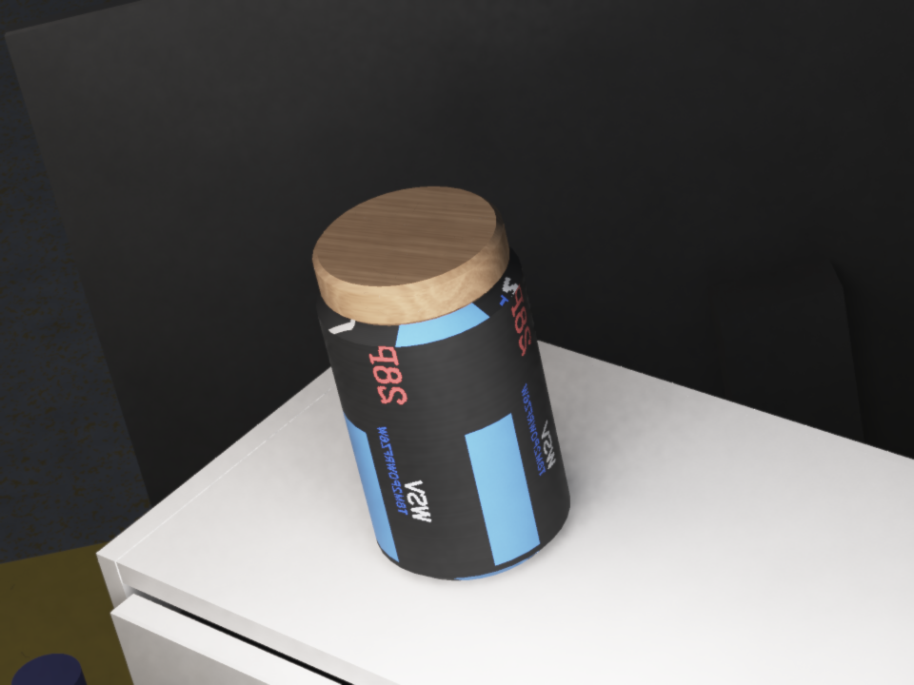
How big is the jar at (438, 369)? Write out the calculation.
True size: about 13.3 cm
Opposite edges: (394, 191), (491, 576)
Size in pixels = sqrt((491 - 394)^2 + (576 - 191)^2) = 397 px
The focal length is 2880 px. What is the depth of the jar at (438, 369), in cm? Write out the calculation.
Depth = focal length * true size / size in pixels = 2880 * 13.3 / 397 = 96.5 cm
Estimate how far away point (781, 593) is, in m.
0.936
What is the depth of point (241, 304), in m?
1.237
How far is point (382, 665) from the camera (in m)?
0.945
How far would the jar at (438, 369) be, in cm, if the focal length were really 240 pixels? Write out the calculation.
Depth = focal length * true size / size in pixels = 240 * 13.3 / 397 = 8.0 cm
